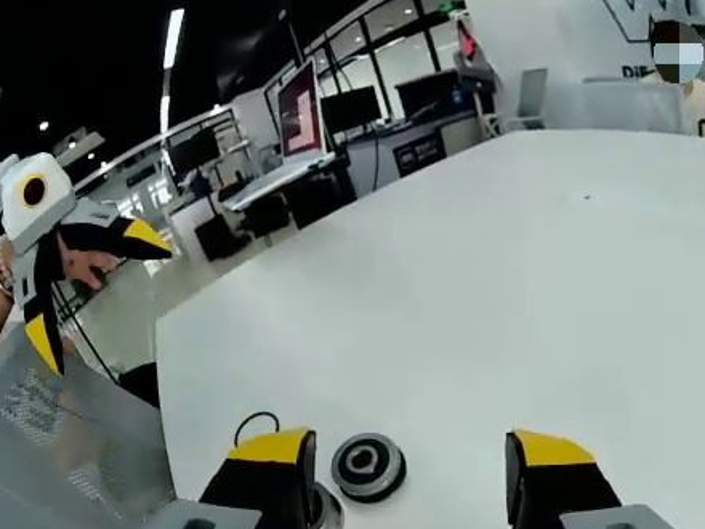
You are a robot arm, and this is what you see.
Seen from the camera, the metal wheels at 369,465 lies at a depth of 0.5 feet.
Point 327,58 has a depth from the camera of 13.2 feet.
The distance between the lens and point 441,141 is 7.3 feet.
